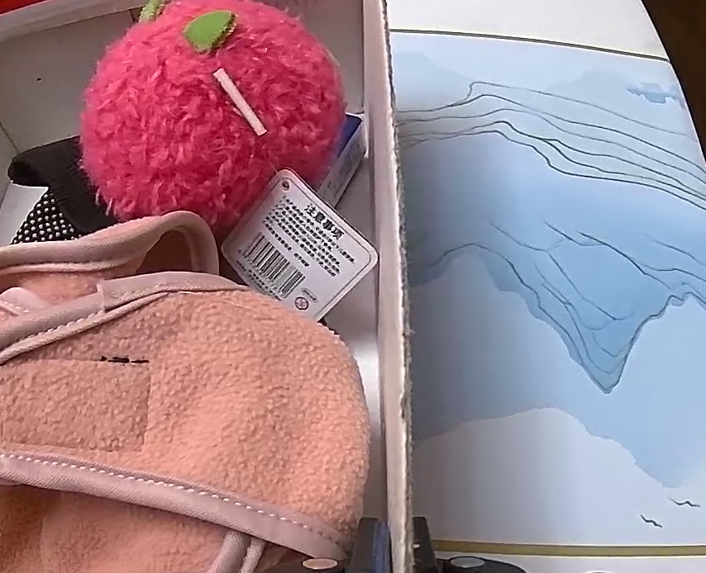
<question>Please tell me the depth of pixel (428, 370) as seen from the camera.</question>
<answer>It's 0.211 meters away.</answer>
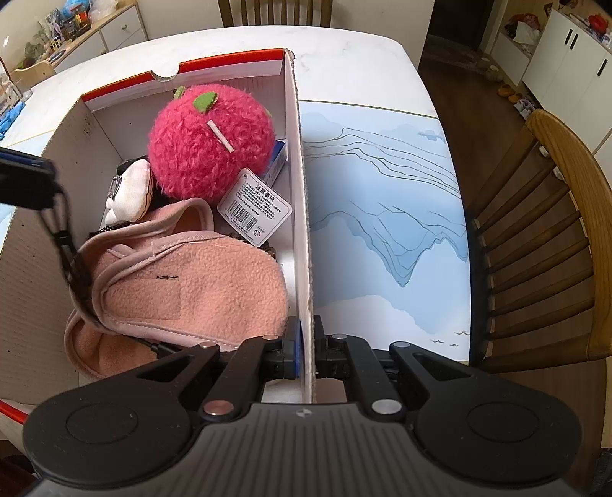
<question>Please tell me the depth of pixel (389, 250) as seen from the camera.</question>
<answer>It's 0.212 meters away.</answer>
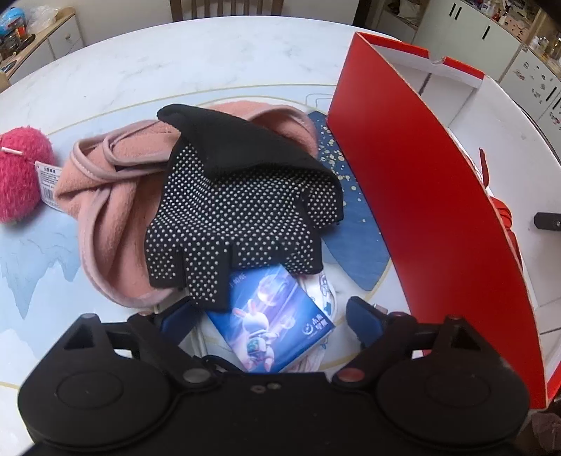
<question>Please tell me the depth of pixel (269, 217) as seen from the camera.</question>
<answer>It's 0.140 meters away.</answer>
